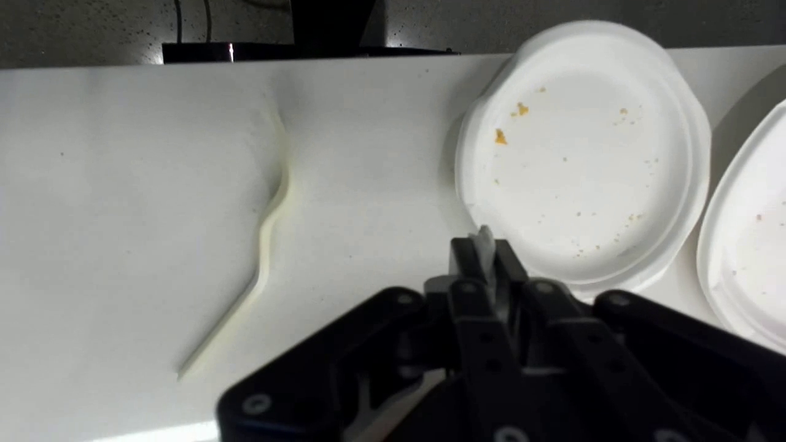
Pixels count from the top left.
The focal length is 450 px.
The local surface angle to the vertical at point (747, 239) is 89 deg.
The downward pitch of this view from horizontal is 78 deg.
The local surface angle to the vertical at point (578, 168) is 90 deg.
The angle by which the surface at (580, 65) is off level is 31 deg.
